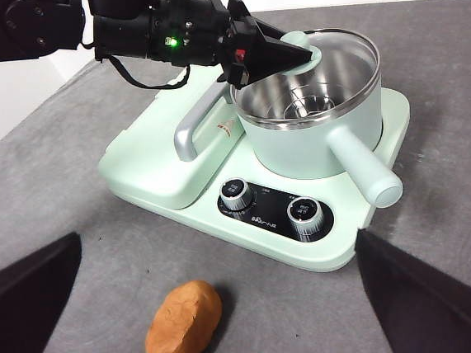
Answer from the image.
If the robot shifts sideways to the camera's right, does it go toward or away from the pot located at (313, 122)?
toward

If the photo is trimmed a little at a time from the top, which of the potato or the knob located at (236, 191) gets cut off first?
the knob

